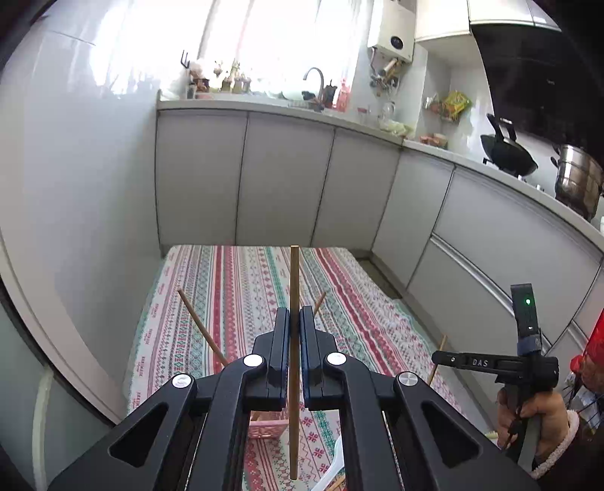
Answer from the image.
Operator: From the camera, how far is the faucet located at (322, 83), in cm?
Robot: The camera is 114.6 cm from the faucet located at (322, 83).
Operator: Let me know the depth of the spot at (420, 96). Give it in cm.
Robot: Roughly 115.2 cm from the viewpoint.
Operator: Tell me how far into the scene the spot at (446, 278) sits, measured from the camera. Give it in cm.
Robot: Roughly 83.7 cm from the viewpoint.
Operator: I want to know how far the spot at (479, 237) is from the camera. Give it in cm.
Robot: It's 67.5 cm away.
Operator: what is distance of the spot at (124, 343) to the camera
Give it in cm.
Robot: Its depth is about 57.1 cm.
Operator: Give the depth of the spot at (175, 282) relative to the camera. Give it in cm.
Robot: It's 51.2 cm away.
